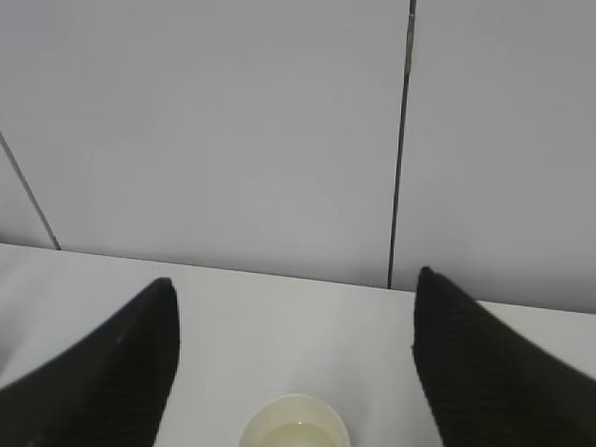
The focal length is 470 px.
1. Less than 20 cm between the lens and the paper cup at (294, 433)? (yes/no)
No
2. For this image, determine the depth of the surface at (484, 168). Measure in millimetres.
About 389 mm
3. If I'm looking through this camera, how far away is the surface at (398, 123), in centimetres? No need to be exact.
About 38 cm
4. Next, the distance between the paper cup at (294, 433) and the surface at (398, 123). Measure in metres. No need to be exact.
About 0.25 m
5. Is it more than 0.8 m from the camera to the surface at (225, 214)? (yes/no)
No
